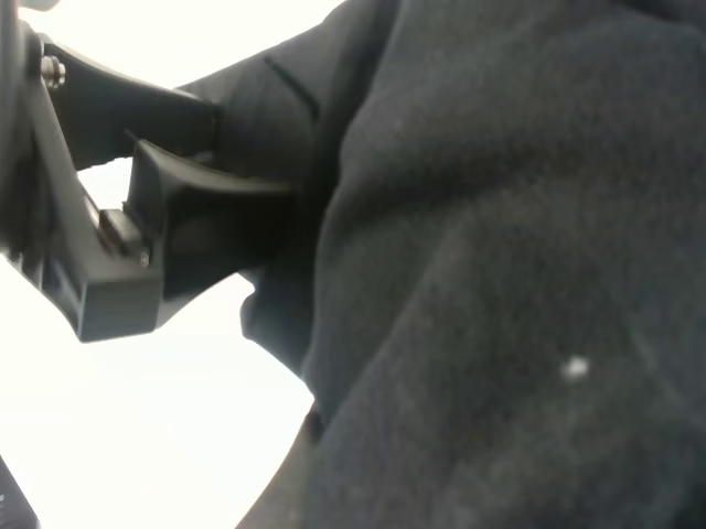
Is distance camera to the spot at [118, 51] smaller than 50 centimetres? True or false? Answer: True.
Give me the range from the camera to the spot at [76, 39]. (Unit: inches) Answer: 14.7 inches.
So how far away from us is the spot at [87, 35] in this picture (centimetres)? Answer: 36.6 centimetres.
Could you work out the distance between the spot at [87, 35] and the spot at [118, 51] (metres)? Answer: 0.033 metres.
